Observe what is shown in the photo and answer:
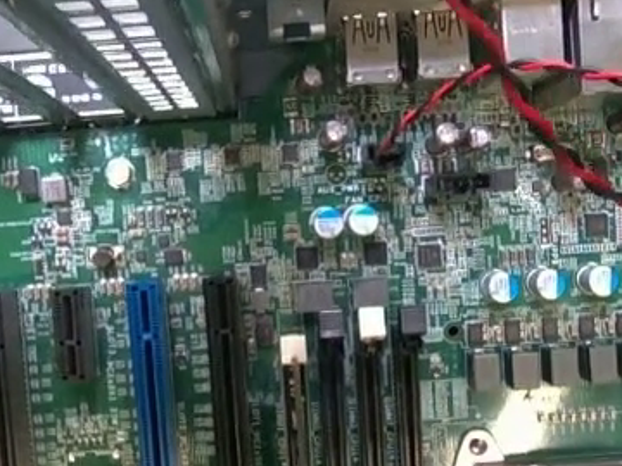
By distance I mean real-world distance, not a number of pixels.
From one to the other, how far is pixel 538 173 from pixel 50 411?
15.2 cm

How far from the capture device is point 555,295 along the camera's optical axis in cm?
18.5

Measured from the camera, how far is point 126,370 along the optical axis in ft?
0.612

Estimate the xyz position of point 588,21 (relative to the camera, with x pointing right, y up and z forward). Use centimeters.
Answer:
(6.4, 4.9, 16.3)

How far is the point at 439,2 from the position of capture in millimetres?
167

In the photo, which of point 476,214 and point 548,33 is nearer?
point 548,33

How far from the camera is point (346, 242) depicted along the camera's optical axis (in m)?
0.190

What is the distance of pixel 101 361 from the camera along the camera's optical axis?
18.6 centimetres

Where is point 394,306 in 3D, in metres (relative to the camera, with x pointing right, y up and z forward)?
(0.023, -0.021, 0.190)

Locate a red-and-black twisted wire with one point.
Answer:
(520, 71)

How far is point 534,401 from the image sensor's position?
7.58 inches

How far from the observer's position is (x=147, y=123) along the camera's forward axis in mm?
187

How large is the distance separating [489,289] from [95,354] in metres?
0.109

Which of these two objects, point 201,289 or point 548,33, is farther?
point 201,289

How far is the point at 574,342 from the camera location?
19.3cm

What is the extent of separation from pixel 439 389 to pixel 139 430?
0.084m

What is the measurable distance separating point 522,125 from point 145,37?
0.387 ft

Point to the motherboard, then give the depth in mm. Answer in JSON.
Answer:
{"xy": [57, 190], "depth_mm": 183}

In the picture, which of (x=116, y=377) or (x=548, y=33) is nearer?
(x=548, y=33)
